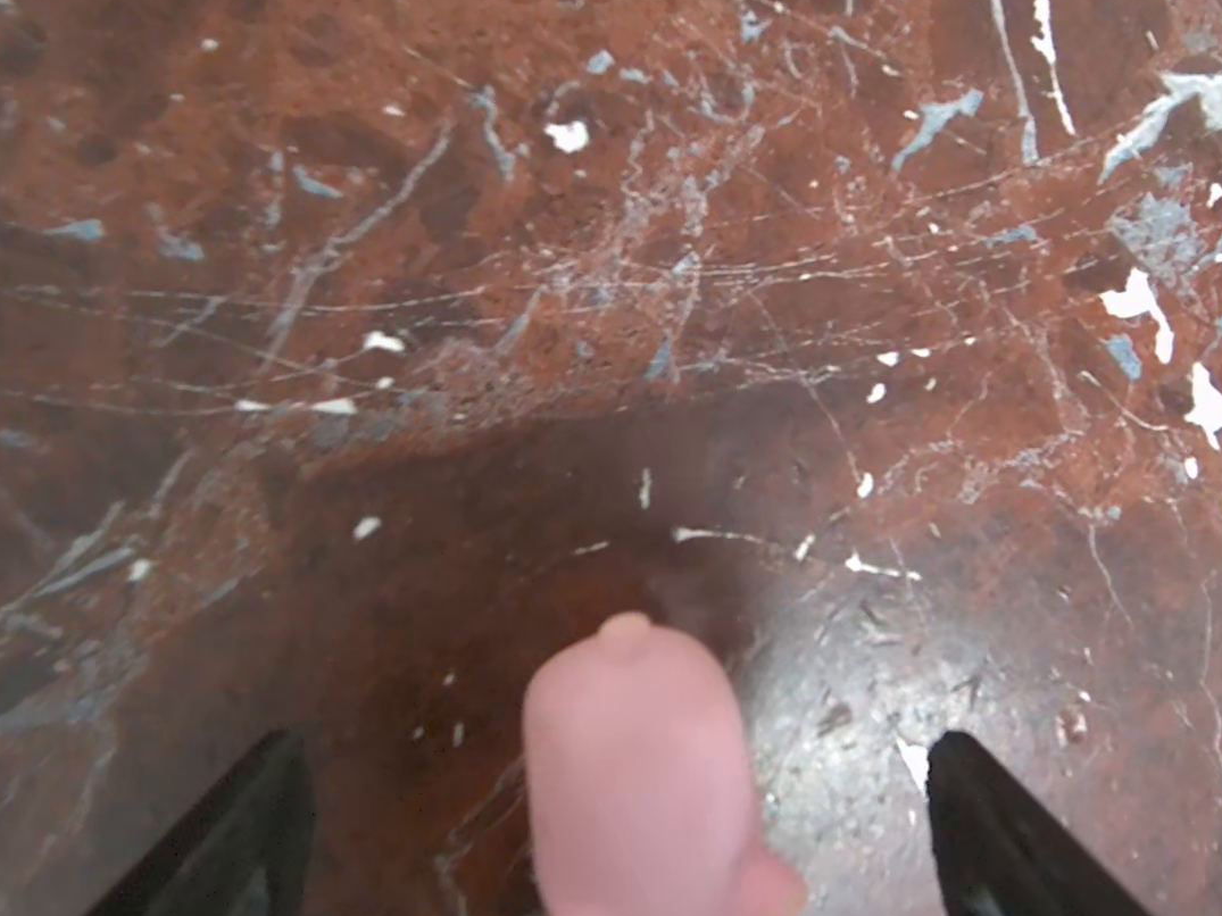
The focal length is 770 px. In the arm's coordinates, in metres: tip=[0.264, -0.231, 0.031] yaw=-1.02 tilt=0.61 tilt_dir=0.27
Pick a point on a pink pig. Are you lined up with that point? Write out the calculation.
Pink pig: at (645, 823)
Where the gripper would land, going straight down: (621, 785)
Error right in the picture ~ 0.003 m
Error up in the picture ~ -0.004 m
Picture right, in the arm's axes = (cos(yaw), sin(yaw)) = (cos(-1.02), sin(-1.02)) = (0.523, -0.852)
Picture up, in the arm's axes = (-sin(yaw), cos(yaw)) = (0.852, 0.523)
Move = error right * picture right + error up * picture up = 0.003 * (0.523, -0.852) + (-0.004) * (0.852, 0.523) = (-0.002, -0.005) m
Goal = tip + move = (0.264, -0.231) + (-0.002, -0.005) = (0.262, -0.236) m
Distance to move = sqrt((-0.002)**2 + (-0.005)**2) = 0.005 m
Lined up (within 0.02 m)? 0.005 < 0.02, so yes
